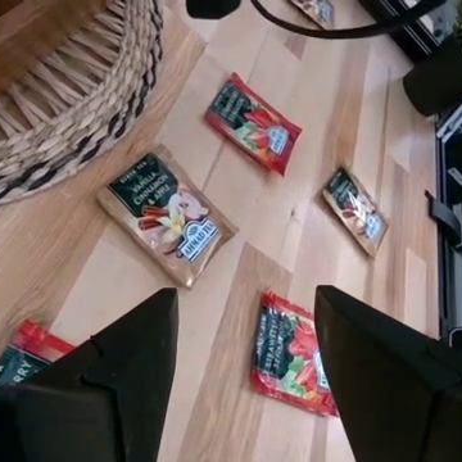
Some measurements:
### The red strawberry sachet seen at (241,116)'s position minus the fingertip position, in camera axes x right, y down, z forward, units of centimetres: what is it?
(1.3, -11.2, 21.5)

